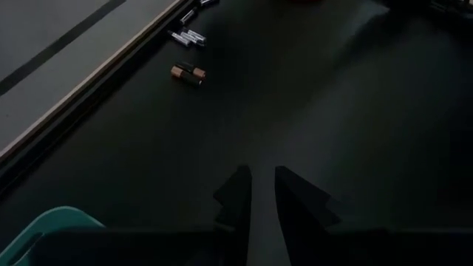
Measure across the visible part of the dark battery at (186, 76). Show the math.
Real span ≈ 5.0 cm
Edge pixels: (171, 69), (200, 84)
Span in pixels = √((200 - 171)² + (84 - 69)²) = 33 px
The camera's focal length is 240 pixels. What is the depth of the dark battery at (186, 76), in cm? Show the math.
Distance = focal length · real span / span in pixels = 240 · 5.0 / 33 = 36.4 cm
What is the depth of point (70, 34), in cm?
140.5
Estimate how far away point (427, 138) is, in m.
0.38
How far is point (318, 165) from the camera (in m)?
0.34
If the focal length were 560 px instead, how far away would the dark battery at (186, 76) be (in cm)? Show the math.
Distance = focal length · real span / span in pixels = 560 · 5.0 / 33 = 84.8 cm
